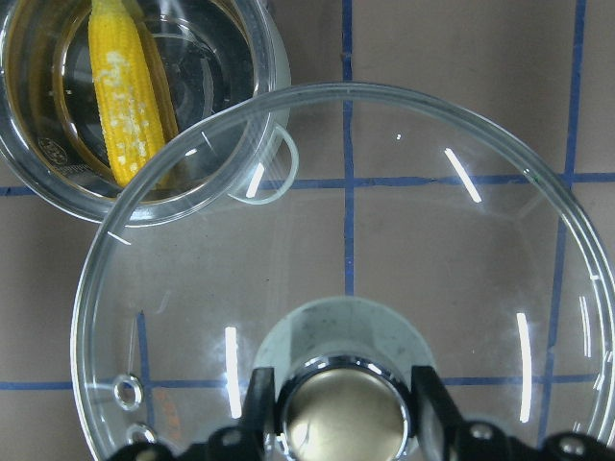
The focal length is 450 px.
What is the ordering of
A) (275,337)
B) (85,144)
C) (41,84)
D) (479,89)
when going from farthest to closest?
(479,89), (85,144), (41,84), (275,337)

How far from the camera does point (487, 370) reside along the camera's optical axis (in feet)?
1.72

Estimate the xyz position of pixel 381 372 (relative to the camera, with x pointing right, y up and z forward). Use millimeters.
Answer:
(23, -44, 139)

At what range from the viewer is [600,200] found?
0.48 meters

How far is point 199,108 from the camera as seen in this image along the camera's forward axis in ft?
1.43

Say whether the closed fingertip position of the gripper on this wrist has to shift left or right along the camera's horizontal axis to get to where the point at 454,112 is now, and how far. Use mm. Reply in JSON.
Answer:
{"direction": "right", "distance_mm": 51}

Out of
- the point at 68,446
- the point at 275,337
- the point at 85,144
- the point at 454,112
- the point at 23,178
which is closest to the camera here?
the point at 275,337

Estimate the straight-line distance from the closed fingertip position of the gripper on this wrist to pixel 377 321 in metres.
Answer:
0.03

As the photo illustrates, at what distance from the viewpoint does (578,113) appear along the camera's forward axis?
0.47 meters

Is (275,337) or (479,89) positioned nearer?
(275,337)

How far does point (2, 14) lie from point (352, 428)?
1.312 feet

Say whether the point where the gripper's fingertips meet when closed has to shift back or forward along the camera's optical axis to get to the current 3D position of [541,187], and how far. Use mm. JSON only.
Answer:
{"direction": "forward", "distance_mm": 41}

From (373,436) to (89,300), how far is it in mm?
140

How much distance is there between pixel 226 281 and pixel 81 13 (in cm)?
28.3

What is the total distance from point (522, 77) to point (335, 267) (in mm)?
280

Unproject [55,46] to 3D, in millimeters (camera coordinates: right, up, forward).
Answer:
(-231, 167, 404)

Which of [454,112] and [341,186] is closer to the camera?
[454,112]

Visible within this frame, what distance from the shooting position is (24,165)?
1.198 feet

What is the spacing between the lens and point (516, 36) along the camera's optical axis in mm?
456

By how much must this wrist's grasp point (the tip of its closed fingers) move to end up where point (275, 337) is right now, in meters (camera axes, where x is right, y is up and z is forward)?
(-0.024, 0.018, 0.004)

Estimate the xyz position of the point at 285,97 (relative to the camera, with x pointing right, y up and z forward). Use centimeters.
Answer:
(-1.0, 5.7, 19.2)

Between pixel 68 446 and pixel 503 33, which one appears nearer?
pixel 503 33

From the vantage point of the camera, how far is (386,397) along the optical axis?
13.8 cm

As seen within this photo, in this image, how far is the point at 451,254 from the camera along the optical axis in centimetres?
49.8

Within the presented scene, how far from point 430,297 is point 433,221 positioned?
8.8cm

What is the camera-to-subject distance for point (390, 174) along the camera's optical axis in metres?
0.48

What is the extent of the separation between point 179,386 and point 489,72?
1.552 ft
